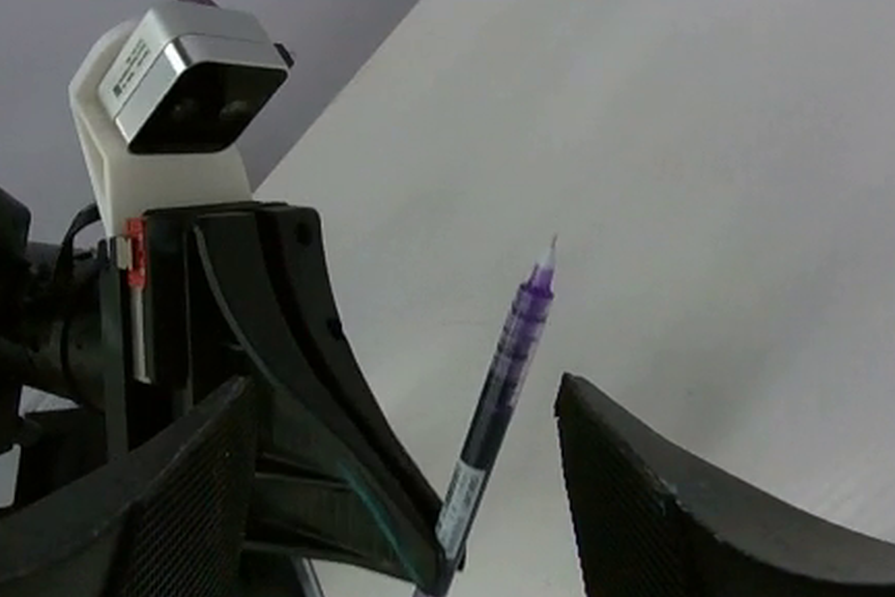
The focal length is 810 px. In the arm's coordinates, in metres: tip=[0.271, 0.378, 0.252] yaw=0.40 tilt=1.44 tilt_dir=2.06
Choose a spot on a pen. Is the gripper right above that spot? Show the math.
Pen: at (500, 388)
Where the gripper would land: (790, 592)
Gap right in the picture ~ -0.012 m
Gap up in the picture ~ 0.023 m
Picture right, in the arm's axes = (cos(yaw), sin(yaw)) = (cos(0.40), sin(0.40)) = (0.921, 0.389)
Picture up, in the arm's axes = (-sin(yaw), cos(yaw)) = (-0.389, 0.921)
Move = gap right * picture right + gap up * picture up = -0.012 * (0.921, 0.389) + 0.023 * (-0.389, 0.921) = (-0.020, 0.017) m
Goal = tip + move = (0.271, 0.378) + (-0.020, 0.017) = (0.251, 0.395) m
Distance to move = sqrt((-0.020)**2 + 0.017**2) = 0.026 m
Lined up (within 0.02 m)? 0.026 >= 0.02, so no
